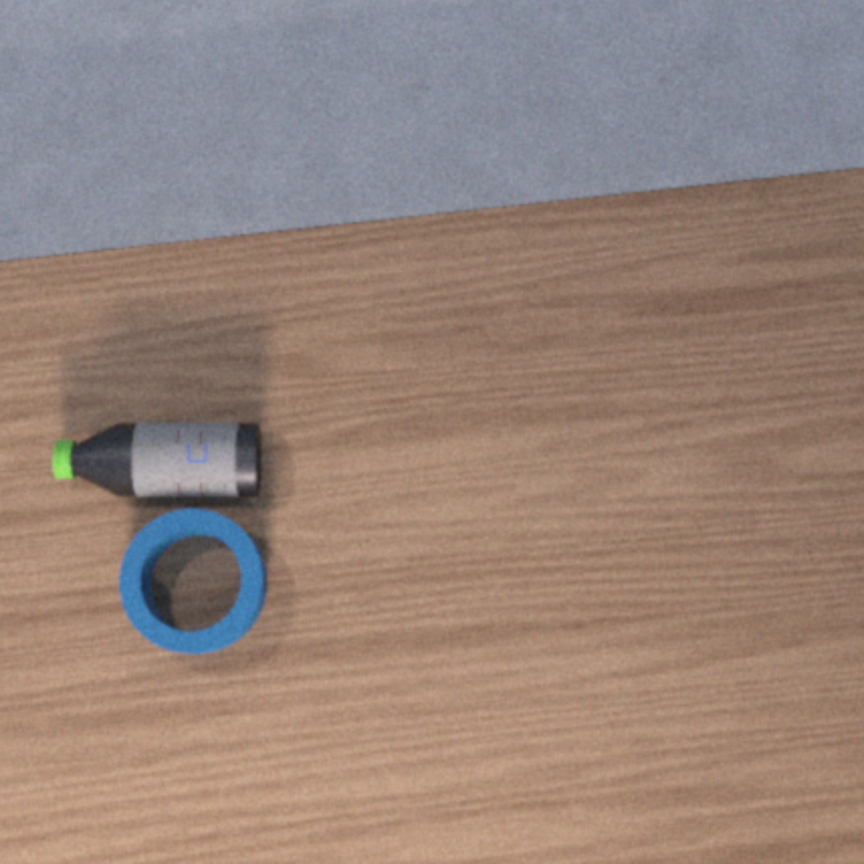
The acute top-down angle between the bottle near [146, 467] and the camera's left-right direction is 0 degrees.
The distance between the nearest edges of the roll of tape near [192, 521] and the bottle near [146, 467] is 0.5 in.
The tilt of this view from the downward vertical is 10 degrees.
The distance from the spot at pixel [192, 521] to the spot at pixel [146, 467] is 2.1 in.
